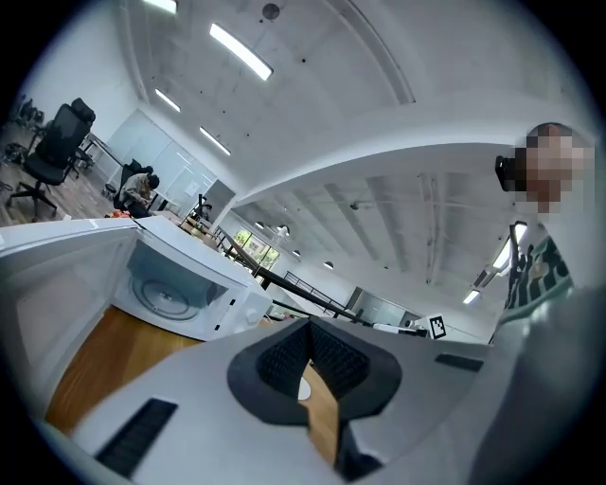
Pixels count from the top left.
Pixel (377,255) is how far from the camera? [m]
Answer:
5.406 metres.
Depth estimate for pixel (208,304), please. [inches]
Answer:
16.8 inches.
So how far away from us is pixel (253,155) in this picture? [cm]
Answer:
434.9 centimetres.
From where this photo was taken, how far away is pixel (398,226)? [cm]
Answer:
346.2 centimetres.
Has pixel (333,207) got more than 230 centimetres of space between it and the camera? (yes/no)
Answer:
Yes.
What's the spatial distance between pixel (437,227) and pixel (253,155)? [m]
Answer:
5.792 metres.
